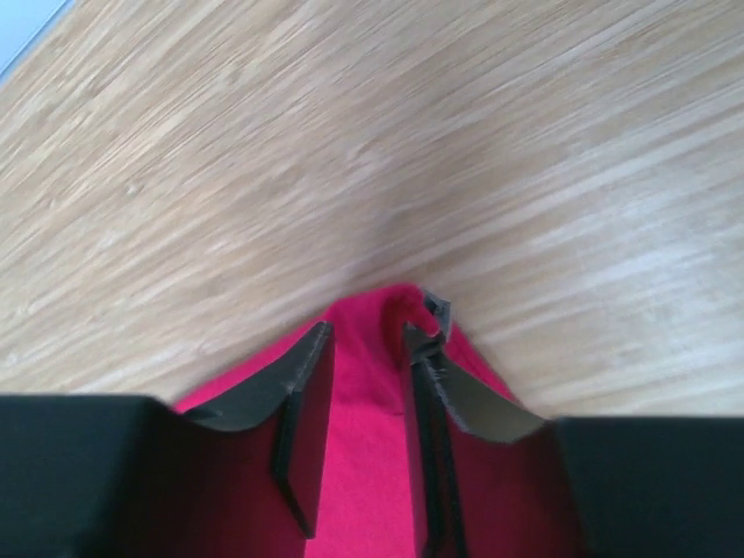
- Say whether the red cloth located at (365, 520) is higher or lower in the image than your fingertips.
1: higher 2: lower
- 2
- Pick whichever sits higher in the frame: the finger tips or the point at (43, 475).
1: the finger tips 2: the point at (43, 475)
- 1
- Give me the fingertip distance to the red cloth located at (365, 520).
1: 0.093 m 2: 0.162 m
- 1
